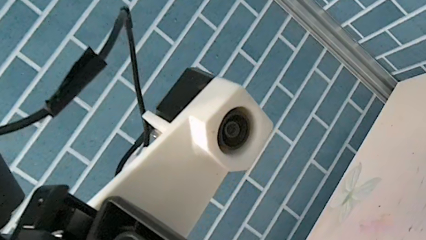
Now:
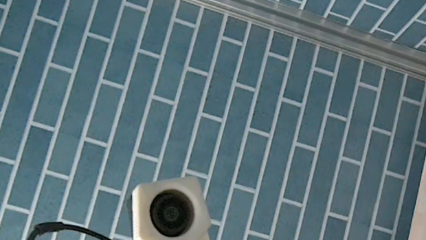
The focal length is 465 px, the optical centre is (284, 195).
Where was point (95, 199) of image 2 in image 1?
[8, 63]
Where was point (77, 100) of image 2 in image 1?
out of view
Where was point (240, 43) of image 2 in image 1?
out of view
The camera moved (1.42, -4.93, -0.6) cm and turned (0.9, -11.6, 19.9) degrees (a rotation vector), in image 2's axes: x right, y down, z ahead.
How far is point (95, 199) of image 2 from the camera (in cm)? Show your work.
Match in image 1: (8, 63)
Lens distortion: small, but non-square pixels can throw off triangulation
Estimated depth ≈ 73.0 cm
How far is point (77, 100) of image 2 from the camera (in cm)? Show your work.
Match in image 1: out of view, so can't triangulate
Estimated depth ≈ 73.6 cm
